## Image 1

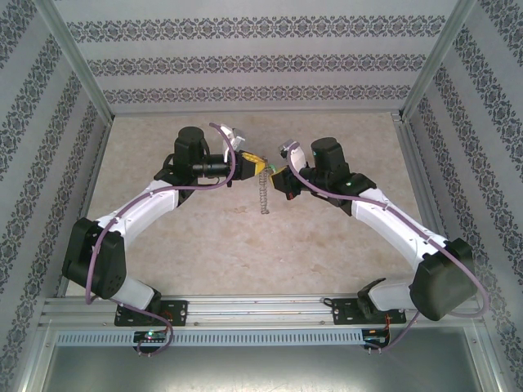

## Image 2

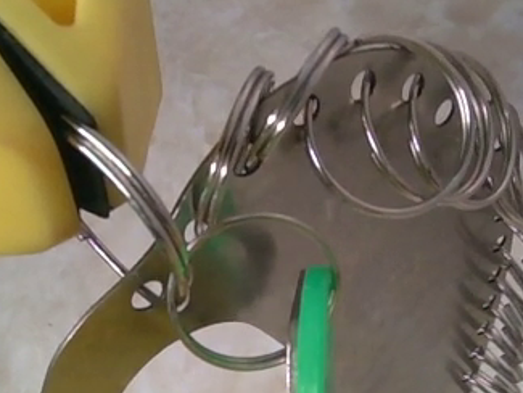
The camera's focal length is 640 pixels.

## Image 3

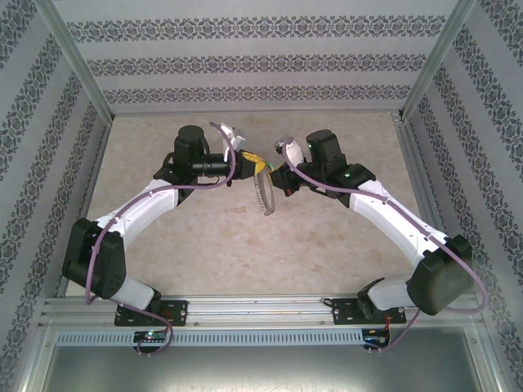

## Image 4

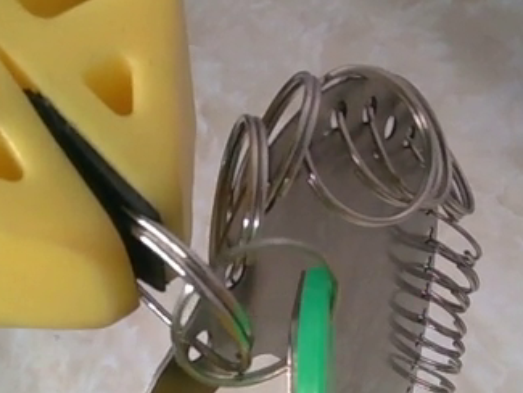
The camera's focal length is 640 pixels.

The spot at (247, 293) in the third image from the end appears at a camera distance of 4.7 inches.
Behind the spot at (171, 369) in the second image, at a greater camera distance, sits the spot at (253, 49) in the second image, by 5.4 inches.
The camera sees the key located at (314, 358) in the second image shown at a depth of 2.5 inches.
